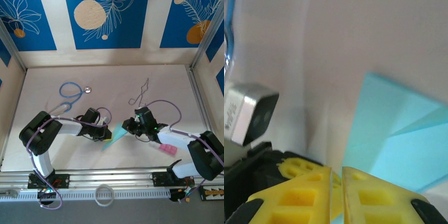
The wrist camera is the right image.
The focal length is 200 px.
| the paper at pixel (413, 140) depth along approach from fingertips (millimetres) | 34 |
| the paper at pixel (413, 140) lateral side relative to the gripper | right |
